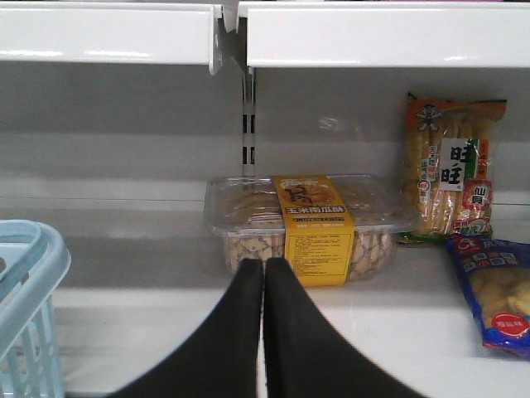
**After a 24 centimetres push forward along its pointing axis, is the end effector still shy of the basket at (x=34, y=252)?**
No.

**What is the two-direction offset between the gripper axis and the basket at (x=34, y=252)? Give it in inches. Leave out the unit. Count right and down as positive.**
(-5.8, 2.5)

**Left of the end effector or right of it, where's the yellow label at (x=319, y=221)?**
right

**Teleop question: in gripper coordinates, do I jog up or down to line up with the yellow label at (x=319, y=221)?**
down

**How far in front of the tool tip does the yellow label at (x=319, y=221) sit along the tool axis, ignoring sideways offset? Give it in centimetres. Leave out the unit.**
28.9

